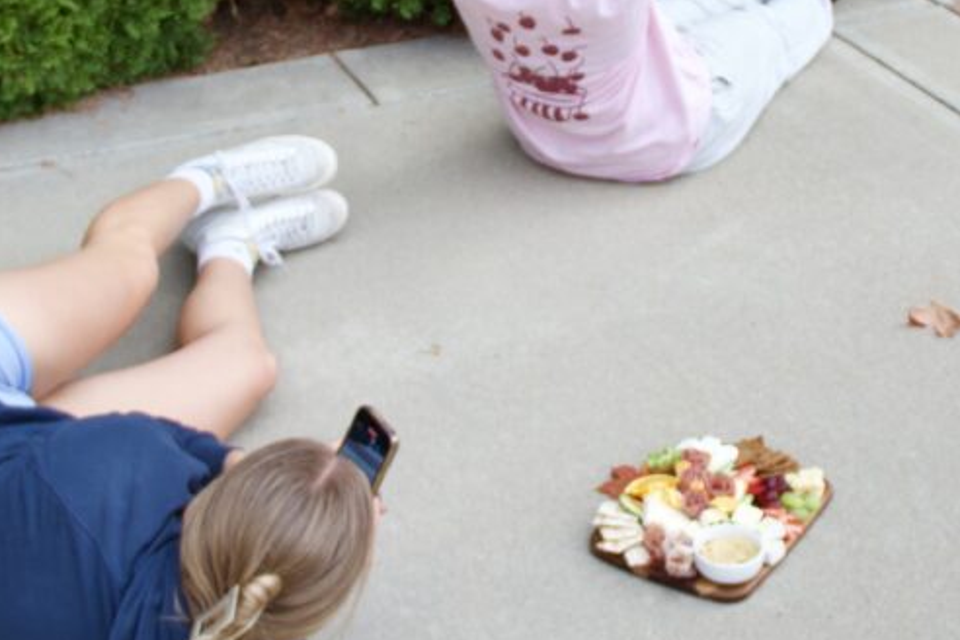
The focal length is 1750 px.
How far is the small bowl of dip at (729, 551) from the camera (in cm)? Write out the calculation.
Endpoints: (693, 554), (765, 554)
True span ≈ 12.2 cm
Span in pixels = 765 - 693 = 72 px
Depth = focal length · true span / span in pixels = 1750 · 12.2 / 72 = 296.5 cm
